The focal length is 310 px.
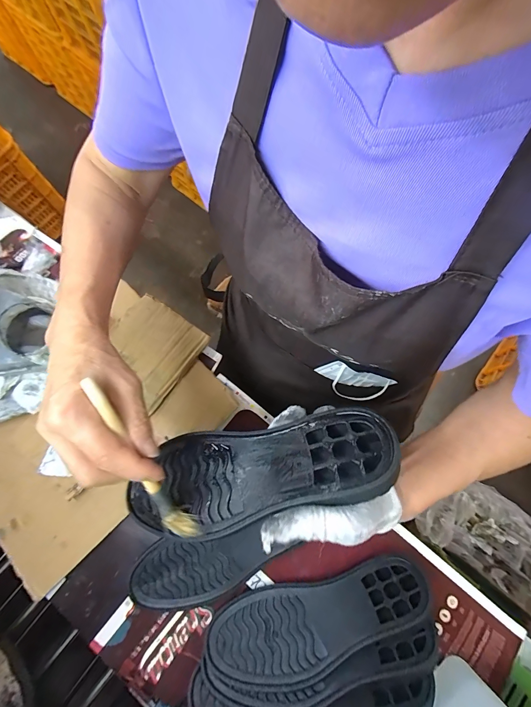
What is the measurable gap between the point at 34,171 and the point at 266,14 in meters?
1.443

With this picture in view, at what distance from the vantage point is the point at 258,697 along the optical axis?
31.3 centimetres

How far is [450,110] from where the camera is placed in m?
0.131

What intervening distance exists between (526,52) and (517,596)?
1.250m

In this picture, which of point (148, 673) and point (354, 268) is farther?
point (148, 673)

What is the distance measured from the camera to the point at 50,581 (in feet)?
1.177

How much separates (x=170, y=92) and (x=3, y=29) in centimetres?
223.6

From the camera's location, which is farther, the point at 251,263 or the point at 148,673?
the point at 148,673

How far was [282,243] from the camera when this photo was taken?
0.231m

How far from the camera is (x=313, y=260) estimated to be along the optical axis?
21.8 centimetres

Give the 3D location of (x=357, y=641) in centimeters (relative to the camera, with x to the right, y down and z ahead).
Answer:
(9.2, 28.9, 31.5)

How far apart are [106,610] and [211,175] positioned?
18.86 inches

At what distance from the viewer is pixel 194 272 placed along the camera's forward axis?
55.47 inches

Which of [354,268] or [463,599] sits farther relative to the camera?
[463,599]

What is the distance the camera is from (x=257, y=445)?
260 millimetres

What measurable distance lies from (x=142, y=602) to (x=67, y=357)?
1.001 ft

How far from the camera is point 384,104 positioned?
0.469ft

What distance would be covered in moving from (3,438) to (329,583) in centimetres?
43.9

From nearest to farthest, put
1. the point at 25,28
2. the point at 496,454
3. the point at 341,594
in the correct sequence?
the point at 496,454 → the point at 341,594 → the point at 25,28

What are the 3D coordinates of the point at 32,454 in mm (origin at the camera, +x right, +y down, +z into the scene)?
(-294, 127, 396)

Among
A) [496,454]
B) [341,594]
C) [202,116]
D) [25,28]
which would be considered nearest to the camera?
[202,116]

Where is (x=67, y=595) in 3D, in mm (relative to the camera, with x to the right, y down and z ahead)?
(-232, 284, 368)

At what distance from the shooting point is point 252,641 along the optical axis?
33.6 cm
